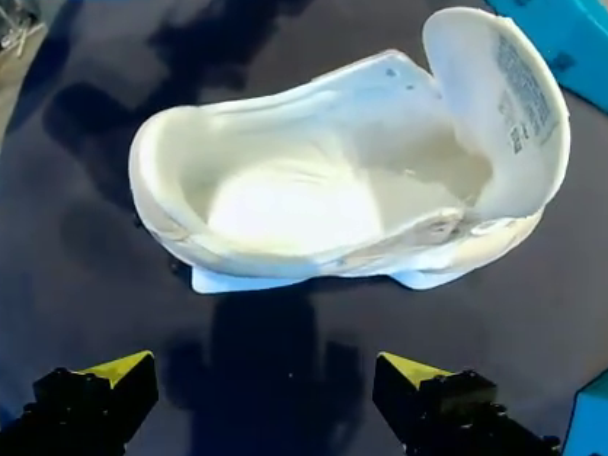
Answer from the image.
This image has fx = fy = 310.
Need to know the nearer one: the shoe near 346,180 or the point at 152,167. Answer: The point at 152,167.
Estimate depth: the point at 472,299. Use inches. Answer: 9 in.
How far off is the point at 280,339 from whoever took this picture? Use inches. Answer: 8 in.
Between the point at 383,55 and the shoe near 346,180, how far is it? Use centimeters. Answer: 10 cm.
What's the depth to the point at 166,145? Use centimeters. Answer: 9 cm.
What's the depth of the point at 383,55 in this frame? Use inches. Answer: 4 in.
